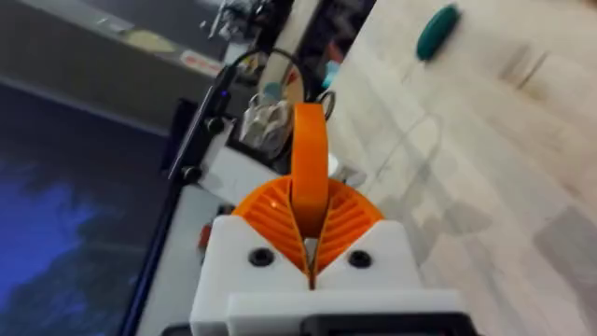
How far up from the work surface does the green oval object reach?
3.2 cm
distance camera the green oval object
51.5 cm
